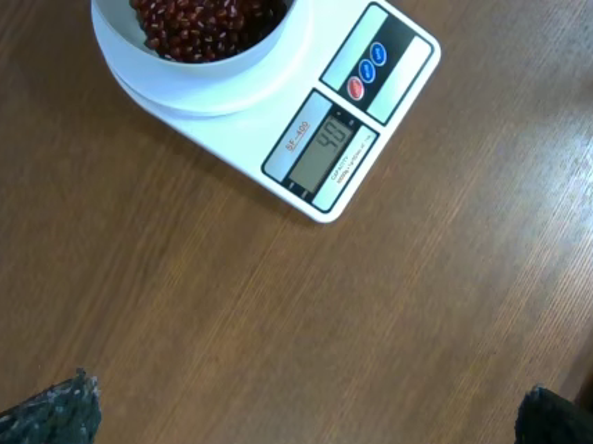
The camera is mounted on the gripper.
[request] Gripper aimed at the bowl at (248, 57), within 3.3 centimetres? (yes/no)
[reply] No.
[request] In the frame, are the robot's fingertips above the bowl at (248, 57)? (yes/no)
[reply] No.
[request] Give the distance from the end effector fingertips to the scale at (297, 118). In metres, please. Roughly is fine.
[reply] 0.24 metres.
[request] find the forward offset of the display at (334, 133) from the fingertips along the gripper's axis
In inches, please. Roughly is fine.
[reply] 9 inches.
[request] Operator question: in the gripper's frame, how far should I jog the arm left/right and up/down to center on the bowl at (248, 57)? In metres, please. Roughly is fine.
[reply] 0.04 metres to the left and 0.06 metres up.
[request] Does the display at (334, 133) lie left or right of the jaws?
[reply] Right.
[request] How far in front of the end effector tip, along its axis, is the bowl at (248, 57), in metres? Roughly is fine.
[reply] 0.21 metres.
